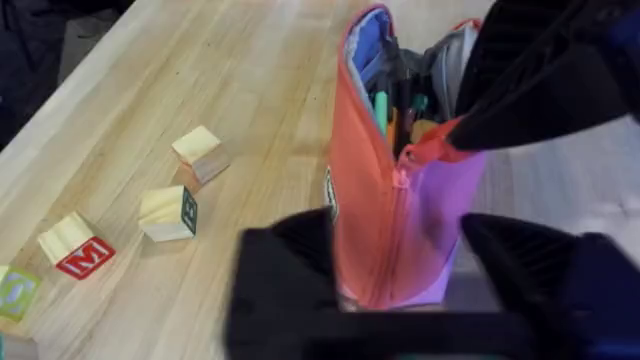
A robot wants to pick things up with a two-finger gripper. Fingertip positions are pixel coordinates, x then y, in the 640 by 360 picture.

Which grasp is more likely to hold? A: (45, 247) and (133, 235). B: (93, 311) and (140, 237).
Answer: A

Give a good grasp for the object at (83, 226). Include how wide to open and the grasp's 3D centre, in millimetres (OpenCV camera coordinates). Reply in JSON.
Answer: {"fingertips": [[46, 282], [121, 221]], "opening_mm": 62, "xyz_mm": [-170, 49, 268]}

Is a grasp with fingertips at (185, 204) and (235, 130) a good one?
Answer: No

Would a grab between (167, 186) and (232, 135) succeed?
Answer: Yes

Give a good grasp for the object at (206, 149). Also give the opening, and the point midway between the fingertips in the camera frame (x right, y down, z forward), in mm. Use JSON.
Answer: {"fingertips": [[177, 182], [230, 144]], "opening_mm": 54, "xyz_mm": [-94, -18, 307]}

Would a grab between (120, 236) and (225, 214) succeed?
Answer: Yes

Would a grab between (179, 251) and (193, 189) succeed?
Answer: Yes

